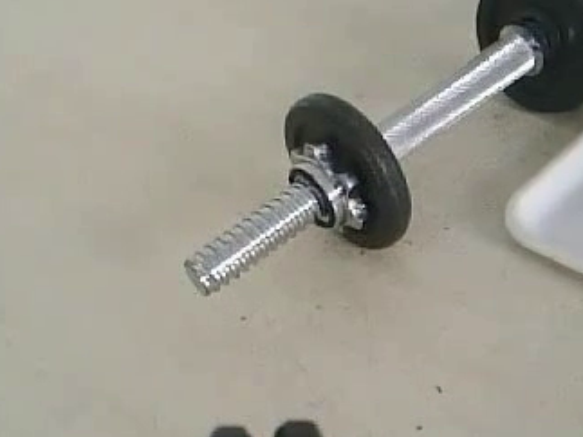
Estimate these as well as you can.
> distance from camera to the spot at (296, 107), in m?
Approximately 0.473 meters.
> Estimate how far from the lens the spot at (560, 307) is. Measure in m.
Approximately 0.433 meters.
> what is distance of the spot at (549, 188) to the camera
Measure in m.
Approximately 0.490 meters.
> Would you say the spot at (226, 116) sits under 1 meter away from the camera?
Yes.
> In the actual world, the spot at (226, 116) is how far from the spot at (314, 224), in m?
Approximately 0.150 meters.
